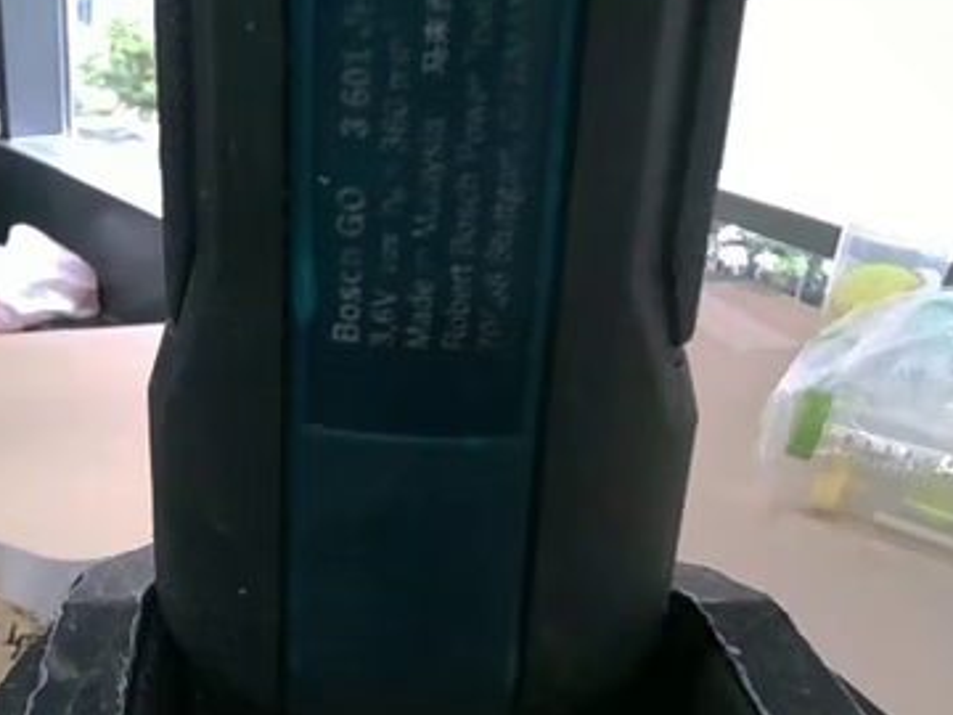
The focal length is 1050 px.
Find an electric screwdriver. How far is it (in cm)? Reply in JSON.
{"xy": [448, 48], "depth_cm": 5.6}
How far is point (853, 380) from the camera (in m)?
0.52
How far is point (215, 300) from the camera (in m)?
0.06
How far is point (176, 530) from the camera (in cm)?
7.0
